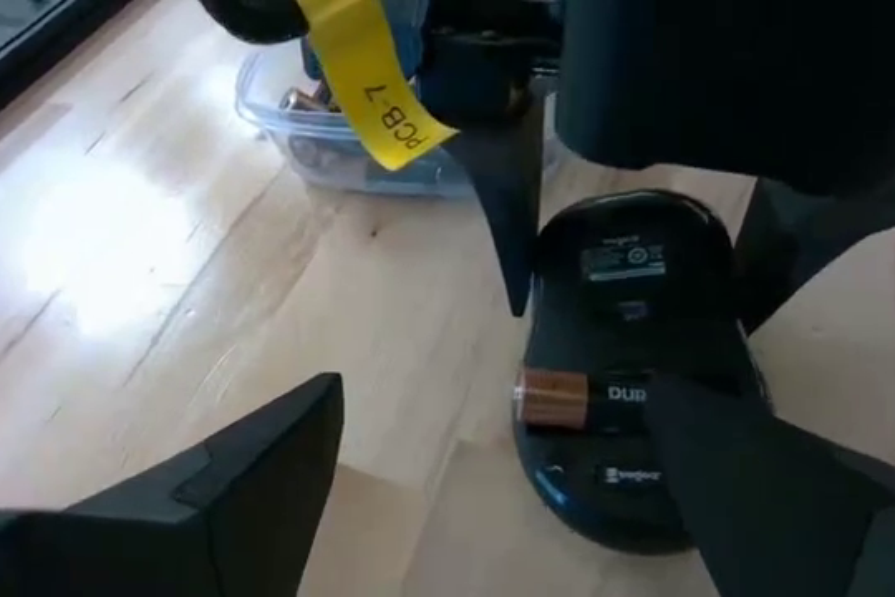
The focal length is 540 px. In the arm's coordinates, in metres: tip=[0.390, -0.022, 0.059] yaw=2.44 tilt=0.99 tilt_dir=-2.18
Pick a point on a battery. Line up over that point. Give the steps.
Battery: at (585, 403)
Going straight down, the gripper lands at: (510, 492)
Offset right in the picture ~ 0.021 m
Offset up in the picture ~ 0.008 m
Picture right, in the arm's axes = (cos(yaw), sin(yaw)) = (cos(2.44), sin(2.44)) = (-0.764, 0.645)
Picture up, in the arm's axes = (-sin(yaw), cos(yaw)) = (-0.645, -0.764)
Move = offset right * picture right + offset up * picture up = 0.021 * (-0.764, 0.645) + 0.008 * (-0.645, -0.764) = (-0.021, 0.007) m
Goal = tip + move = (0.390, -0.022) + (-0.021, 0.007) = (0.369, -0.015) m
Distance to move = sqrt((-0.021)**2 + 0.007**2) = 0.022 m
Lined up before the move (within 0.02 m)? 0.022 >= 0.02, so no
